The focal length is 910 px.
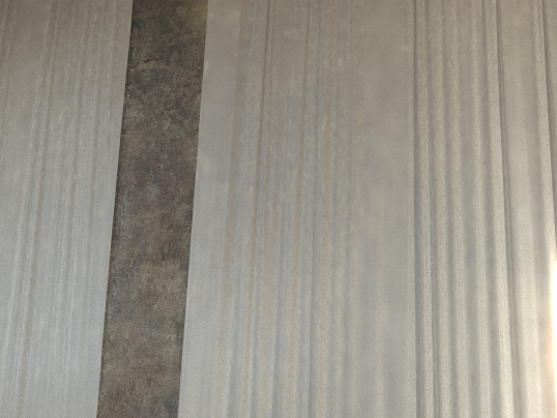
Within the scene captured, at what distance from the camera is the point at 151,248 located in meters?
10.6

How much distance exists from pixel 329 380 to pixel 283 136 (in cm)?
298

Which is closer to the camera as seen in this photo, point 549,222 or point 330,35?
point 549,222

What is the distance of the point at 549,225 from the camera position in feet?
32.5

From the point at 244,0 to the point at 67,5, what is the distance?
226cm

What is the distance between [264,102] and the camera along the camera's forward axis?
11014mm

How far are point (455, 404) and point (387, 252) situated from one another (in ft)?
6.02

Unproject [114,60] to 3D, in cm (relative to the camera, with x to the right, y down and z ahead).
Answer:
(-199, -180, 1149)

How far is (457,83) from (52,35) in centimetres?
505

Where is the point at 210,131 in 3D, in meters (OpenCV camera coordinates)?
(-0.79, -0.90, 10.92)

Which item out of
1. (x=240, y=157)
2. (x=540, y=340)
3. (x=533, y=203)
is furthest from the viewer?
(x=240, y=157)

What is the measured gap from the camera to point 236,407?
31.2 feet

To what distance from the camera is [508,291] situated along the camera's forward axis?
974 centimetres

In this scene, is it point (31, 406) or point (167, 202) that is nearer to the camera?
point (31, 406)

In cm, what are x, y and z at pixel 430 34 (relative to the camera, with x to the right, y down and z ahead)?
(182, -207, 1102)

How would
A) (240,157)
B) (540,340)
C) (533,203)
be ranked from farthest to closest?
(240,157) → (533,203) → (540,340)

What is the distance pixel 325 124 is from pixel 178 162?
5.94ft

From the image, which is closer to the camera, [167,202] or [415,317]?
[415,317]

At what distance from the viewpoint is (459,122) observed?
10561 millimetres

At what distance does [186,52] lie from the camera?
1159cm

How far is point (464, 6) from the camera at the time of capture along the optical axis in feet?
36.5

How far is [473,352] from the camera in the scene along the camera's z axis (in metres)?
9.46

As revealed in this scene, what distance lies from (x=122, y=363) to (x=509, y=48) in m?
5.78
